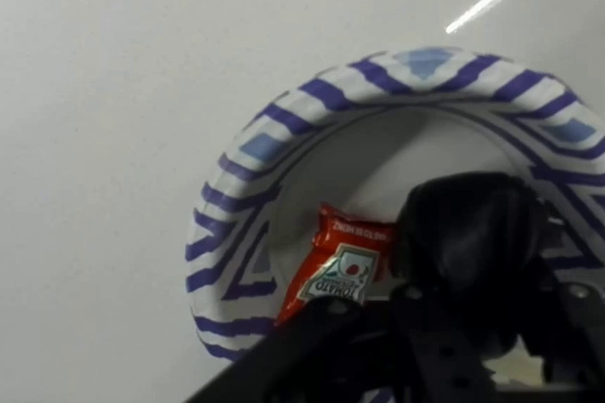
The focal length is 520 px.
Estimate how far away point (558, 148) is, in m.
0.168
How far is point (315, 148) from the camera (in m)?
0.230
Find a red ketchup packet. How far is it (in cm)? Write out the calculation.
Pixel: (343, 264)
Edges: (302, 262), (366, 287)
Size in pixels = sqrt((366 - 302)^2 + (287 - 262)^2) = 69 px
Real size ≈ 2.5 cm
Depth = focal length * real size / size in pixels = 520 * 2.5 / 69 = 18.8 cm
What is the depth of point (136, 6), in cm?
21.6
